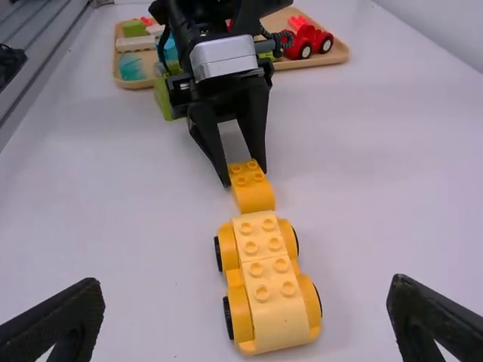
Taking the top-left corner as the origin, which would have the maximum y pixel coordinate, the dark wheel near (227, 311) or the block near (252, 191)? Answer in JSON. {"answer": "the dark wheel"}
Would a line sliding down from the top of the photo reach the dark wheel before the block near (252, 191)? Answer in JSON. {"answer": "no"}
